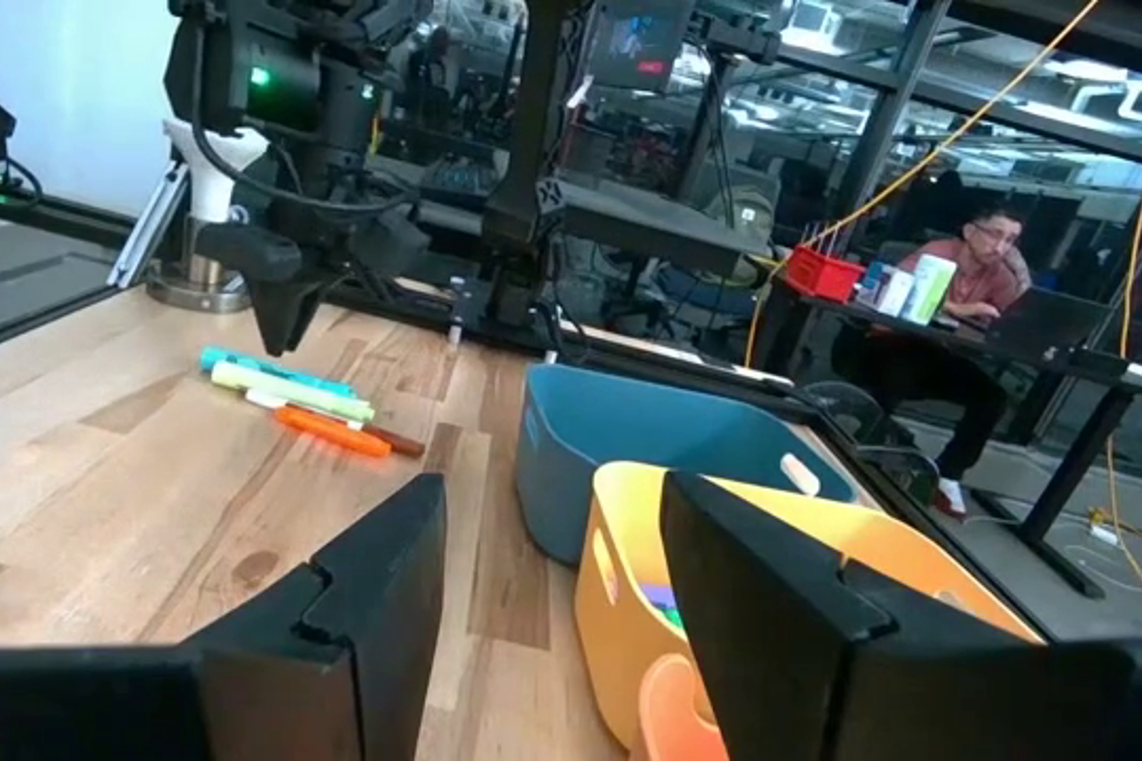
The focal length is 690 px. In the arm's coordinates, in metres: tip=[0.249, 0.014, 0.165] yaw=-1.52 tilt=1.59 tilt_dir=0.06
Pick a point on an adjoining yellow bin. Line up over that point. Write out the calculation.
Adjoining yellow bin: pixel (627, 635)
Where the gripper would land: below the image
Gap right in the image ≈ 0.078 m
Gap up in the image ≈ 0.135 m
Image right, in the arm's axes = (cos(yaw), sin(yaw)) = (cos(-1.52), sin(-1.52)) = (0.051, -0.999)
Image up, in the arm's axes = (-sin(yaw), cos(yaw)) = (0.999, 0.051)
Move = gap right × image right + gap up × image up = 0.078 × (0.051, -0.999) + 0.135 × (0.999, 0.051) = (0.139, -0.071) m
Target = tip + move = (0.249, 0.014) + (0.139, -0.071) = (0.388, -0.057) m
Distance to move = √(0.139² + (-0.071)²) = 0.156 m
Lined up before moving (within 0.02 m)? 0.156 ≥ 0.02, so no
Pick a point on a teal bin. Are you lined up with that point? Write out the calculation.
Teal bin: pixel (603, 419)
Where the gripper would land: below the image
Gap right in the image ≈ 0.105 m
Gap up in the image ≈ 0.375 m
Image right, in the arm's axes = (cos(yaw), sin(yaw)) = (cos(-1.52), sin(-1.52)) = (0.051, -0.999)
Image up, in the arm's axes = (-sin(yaw), cos(yaw)) = (0.999, 0.051)
Move = gap right × image right + gap up × image up = 0.105 × (0.051, -0.999) + 0.375 × (0.999, 0.051) = (0.380, -0.086) m
Target = tip + move = (0.249, 0.014) + (0.380, -0.086) = (0.629, -0.072) m
Distance to move = √(0.380² + (-0.086)²) = 0.390 m
Lined up (within 0.02 m)? 0.390 ≥ 0.02, so no
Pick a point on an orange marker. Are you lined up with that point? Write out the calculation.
Orange marker: pixel (322, 425)
Where the gripper would land: below the image
Gap right in the image ≈ -0.092 m
Gap up in the image ≈ 0.341 m
Image right, in the arm's axes = (cos(yaw), sin(yaw)) = (cos(-1.52), sin(-1.52)) = (0.051, -0.999)
Image up, in the arm's axes = (-sin(yaw), cos(yaw)) = (0.999, 0.051)
Move = gap right × image right + gap up × image up = -0.092 × (0.051, -0.999) + 0.341 × (0.999, 0.051) = (0.336, 0.109) m
Target = tip + move = (0.249, 0.014) + (0.336, 0.109) = (0.585, 0.123) m
Distance to move = √(0.336² + 0.109²) = 0.353 m
Lined up (within 0.02 m)? 0.353 ≥ 0.02, so no
